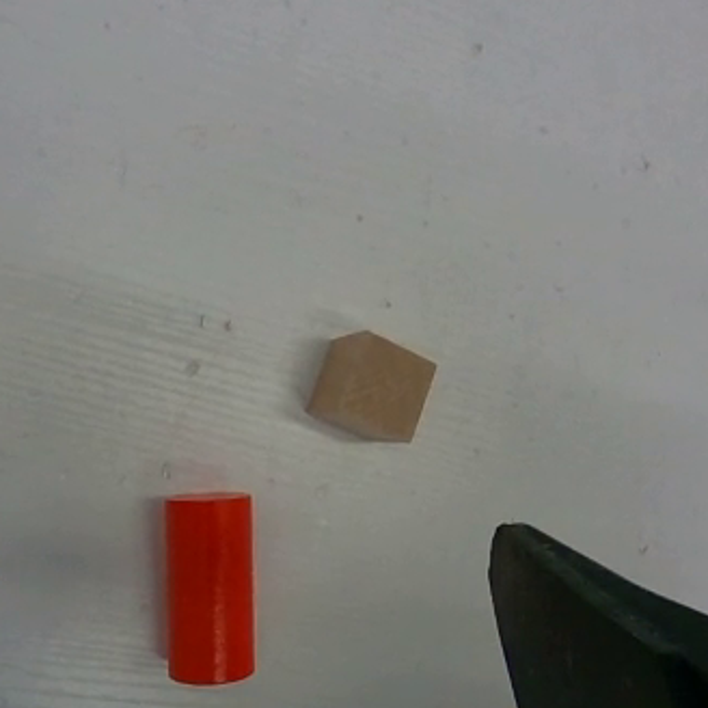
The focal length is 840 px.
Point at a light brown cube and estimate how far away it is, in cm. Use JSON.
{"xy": [370, 387], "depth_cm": 23.6}
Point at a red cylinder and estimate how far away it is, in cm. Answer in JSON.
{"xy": [212, 588], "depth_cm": 22.6}
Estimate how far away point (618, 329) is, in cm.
29.2
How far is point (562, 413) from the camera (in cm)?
28.5
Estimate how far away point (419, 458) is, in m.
0.268
